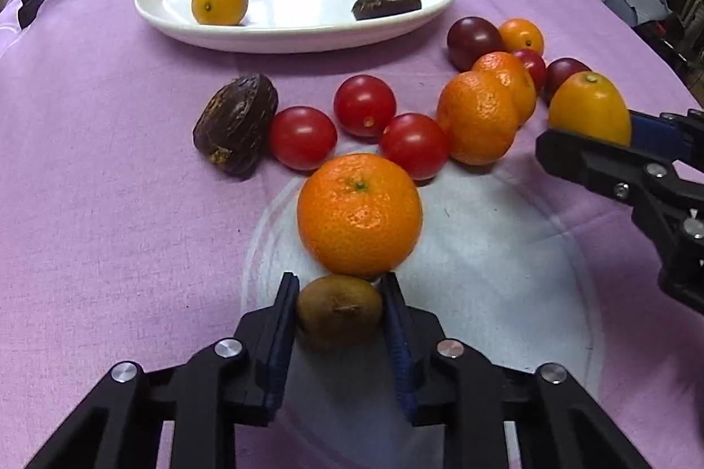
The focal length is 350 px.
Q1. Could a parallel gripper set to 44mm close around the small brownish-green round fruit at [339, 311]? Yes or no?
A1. Yes

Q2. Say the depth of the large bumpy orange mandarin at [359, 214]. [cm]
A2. 10.7cm

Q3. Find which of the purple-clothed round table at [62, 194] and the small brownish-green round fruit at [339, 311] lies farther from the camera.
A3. The purple-clothed round table

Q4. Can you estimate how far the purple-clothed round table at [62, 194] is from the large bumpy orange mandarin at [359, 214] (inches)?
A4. 6.1in

